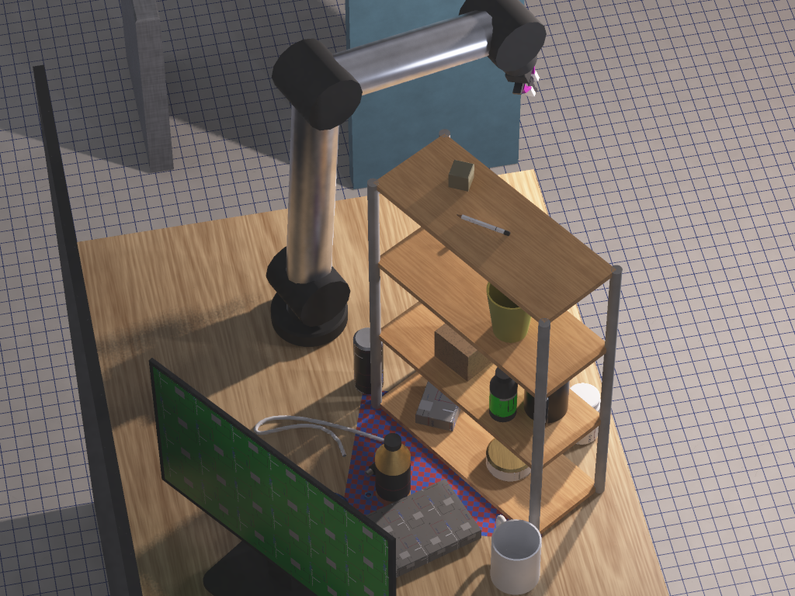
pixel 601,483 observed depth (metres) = 5.30
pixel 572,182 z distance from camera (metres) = 6.90
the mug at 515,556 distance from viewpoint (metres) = 5.23
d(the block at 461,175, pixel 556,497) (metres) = 0.67
